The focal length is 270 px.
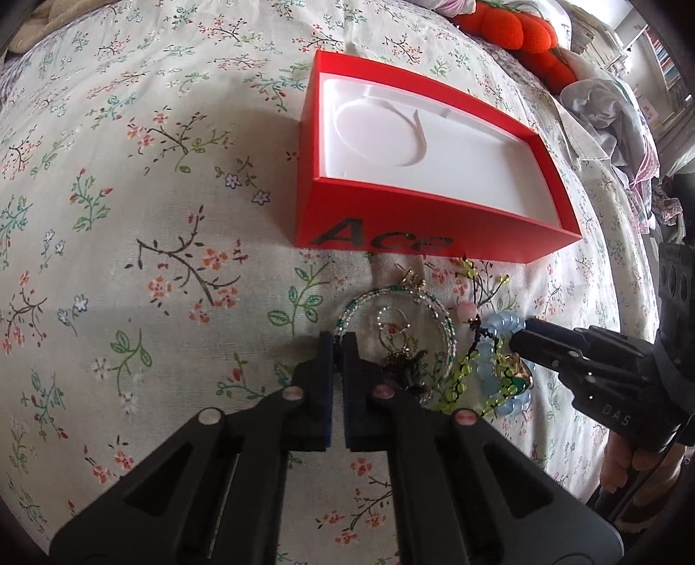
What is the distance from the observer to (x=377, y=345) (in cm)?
12.7

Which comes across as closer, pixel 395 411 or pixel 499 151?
pixel 395 411

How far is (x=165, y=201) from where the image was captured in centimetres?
11.0

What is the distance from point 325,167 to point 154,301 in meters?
0.092

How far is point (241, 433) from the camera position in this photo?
0.064 m

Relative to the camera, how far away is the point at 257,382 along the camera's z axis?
10.5 centimetres

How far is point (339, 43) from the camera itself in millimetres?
217

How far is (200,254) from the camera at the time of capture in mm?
111

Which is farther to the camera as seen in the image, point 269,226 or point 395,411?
point 269,226

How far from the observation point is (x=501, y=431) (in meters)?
0.121

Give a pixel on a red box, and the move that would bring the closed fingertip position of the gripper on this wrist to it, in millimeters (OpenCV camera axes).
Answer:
(434,234), offset (46, -53, -12)

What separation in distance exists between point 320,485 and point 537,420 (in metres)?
0.161

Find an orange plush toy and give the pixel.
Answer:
[516,31]

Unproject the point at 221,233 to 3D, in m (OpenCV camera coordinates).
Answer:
(-0.054, -0.019, 0.118)

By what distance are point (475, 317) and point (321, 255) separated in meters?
0.093

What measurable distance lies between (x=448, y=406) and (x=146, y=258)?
0.545ft

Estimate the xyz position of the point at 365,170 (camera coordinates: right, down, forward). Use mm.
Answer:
(13, -45, 111)

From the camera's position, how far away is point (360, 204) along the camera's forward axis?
9.2cm
